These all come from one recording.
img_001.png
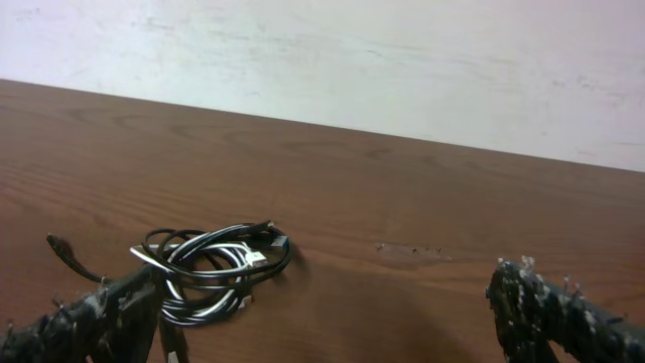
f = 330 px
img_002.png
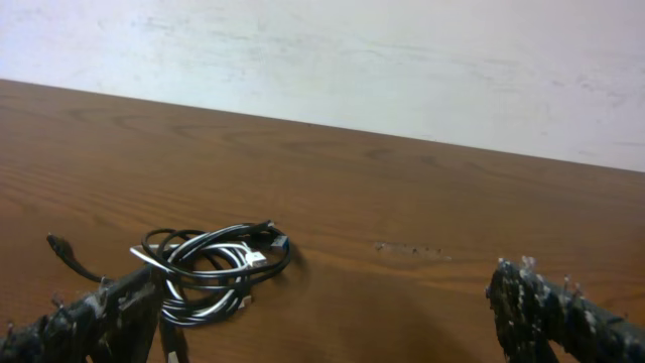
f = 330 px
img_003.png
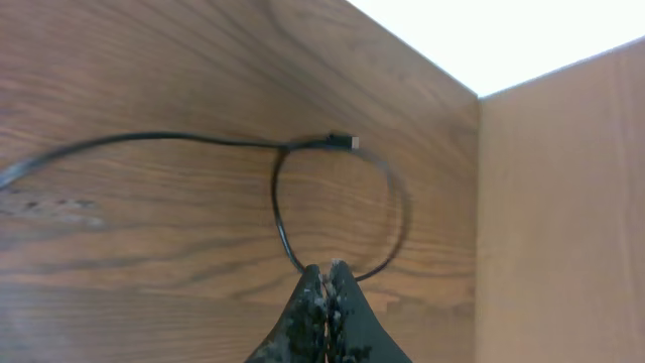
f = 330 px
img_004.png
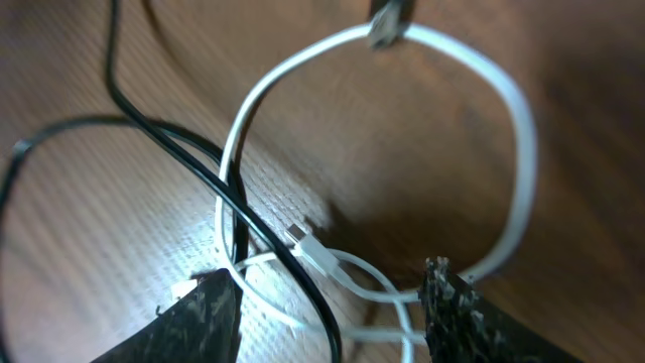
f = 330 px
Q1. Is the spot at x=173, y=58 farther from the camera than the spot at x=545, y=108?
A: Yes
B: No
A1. A

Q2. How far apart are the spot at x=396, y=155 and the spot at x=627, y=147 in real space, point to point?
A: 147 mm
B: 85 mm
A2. B

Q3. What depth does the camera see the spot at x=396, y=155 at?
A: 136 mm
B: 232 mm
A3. A

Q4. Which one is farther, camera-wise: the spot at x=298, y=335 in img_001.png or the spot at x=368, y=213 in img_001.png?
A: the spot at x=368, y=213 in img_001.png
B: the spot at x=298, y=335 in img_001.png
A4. A

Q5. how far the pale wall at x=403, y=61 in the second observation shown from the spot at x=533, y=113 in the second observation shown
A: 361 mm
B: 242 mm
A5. B

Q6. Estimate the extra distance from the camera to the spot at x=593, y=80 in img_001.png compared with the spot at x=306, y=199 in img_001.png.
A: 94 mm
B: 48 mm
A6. A

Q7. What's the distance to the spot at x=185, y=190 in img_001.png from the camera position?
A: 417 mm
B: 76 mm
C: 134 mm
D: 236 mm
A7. A

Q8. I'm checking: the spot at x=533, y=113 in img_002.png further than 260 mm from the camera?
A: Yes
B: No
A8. A

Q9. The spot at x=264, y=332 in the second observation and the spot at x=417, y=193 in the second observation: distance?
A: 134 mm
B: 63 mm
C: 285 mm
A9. C

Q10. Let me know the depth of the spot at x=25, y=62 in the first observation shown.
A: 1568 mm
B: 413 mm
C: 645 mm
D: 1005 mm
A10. C

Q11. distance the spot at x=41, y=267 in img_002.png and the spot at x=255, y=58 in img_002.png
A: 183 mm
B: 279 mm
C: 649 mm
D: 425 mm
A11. D

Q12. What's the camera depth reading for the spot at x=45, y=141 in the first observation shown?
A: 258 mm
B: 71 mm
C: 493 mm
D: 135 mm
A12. C

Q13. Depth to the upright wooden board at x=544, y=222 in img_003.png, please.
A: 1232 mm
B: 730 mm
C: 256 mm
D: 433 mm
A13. D

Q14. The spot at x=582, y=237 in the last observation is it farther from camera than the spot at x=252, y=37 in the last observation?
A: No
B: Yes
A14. A

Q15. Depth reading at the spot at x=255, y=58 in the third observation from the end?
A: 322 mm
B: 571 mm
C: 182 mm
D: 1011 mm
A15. B

